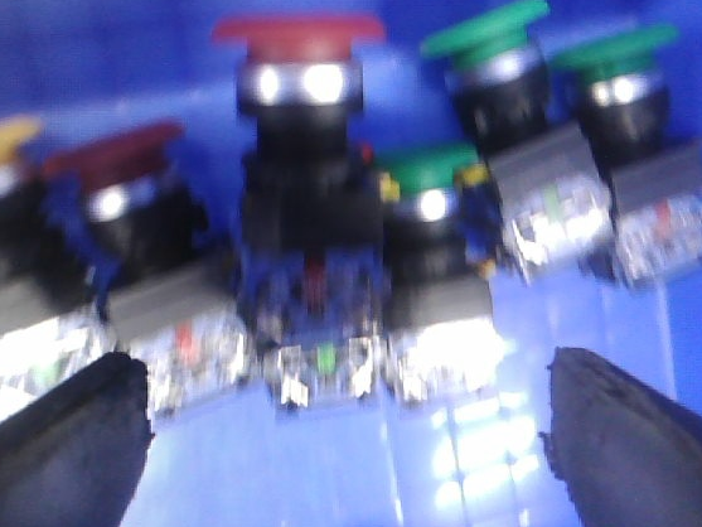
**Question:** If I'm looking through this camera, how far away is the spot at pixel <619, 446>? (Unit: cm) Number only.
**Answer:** 8.9

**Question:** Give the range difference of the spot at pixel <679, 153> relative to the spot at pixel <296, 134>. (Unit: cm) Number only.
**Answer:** 6.2

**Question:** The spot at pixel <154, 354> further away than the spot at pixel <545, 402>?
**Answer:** No.

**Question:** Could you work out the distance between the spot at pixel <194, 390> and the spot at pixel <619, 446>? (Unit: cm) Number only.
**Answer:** 11.8

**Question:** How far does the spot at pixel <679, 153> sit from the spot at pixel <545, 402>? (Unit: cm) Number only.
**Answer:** 9.8

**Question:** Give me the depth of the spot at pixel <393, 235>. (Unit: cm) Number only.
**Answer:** 18.2

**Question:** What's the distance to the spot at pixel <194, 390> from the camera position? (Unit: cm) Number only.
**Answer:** 17.4

